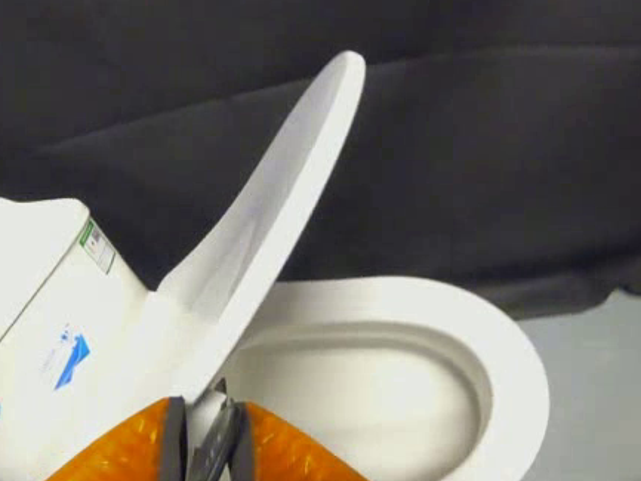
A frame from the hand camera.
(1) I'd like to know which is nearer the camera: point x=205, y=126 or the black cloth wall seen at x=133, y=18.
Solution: The black cloth wall seen at x=133, y=18
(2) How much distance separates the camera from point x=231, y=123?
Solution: 66.5 cm
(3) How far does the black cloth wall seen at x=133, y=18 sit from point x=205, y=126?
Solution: 21.2 cm
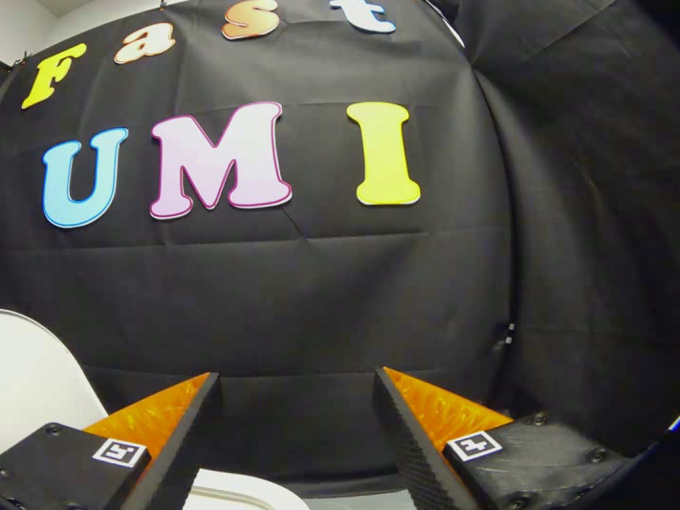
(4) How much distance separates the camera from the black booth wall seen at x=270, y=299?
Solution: 57.3 cm
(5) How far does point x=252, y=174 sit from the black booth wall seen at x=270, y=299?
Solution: 27.9 cm
